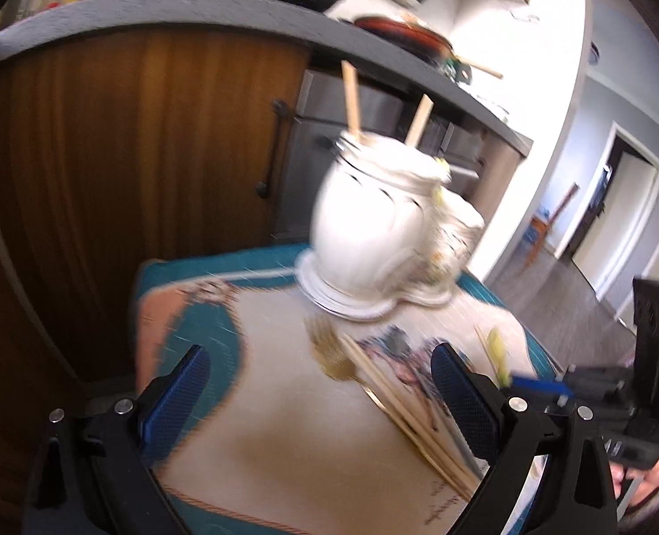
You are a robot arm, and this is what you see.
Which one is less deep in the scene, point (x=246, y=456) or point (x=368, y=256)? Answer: Point (x=246, y=456).
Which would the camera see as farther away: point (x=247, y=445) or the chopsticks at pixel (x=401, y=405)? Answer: The chopsticks at pixel (x=401, y=405).
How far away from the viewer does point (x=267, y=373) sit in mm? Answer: 189 millimeters.
